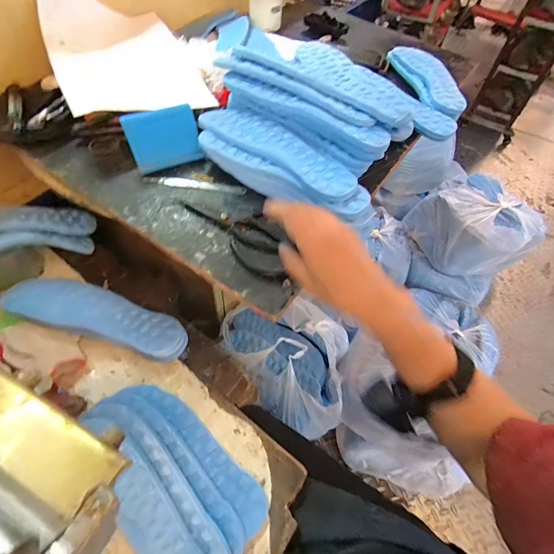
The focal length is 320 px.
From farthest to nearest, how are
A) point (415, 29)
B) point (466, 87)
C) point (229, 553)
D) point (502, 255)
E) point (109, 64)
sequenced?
point (466, 87)
point (415, 29)
point (502, 255)
point (109, 64)
point (229, 553)

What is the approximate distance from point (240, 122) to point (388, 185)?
987 mm

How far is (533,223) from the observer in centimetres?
102.9

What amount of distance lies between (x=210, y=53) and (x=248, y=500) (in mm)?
704

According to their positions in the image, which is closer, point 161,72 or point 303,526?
point 303,526

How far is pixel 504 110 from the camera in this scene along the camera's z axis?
73.93 inches

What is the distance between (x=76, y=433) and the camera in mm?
254

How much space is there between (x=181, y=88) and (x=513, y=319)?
4.669ft

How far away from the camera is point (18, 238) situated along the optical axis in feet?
1.615

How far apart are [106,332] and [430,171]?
1226mm

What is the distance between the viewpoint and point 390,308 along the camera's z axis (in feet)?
0.937

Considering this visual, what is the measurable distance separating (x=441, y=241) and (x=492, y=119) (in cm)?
138.2

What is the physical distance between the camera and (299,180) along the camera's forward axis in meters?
0.410

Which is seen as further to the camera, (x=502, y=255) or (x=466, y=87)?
(x=466, y=87)

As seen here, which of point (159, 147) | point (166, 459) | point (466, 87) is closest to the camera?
point (166, 459)

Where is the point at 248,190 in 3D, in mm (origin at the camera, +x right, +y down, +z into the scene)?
(-41, -123, 461)

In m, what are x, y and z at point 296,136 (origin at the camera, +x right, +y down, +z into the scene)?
(0.028, -0.198, 0.459)

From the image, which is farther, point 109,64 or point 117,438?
point 109,64

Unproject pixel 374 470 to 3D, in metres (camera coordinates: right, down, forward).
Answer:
(0.272, 0.536, 0.902)

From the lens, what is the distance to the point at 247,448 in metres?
0.437

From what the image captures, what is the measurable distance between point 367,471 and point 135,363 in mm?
756

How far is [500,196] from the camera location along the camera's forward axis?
1.061 m

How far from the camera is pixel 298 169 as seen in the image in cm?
41.0
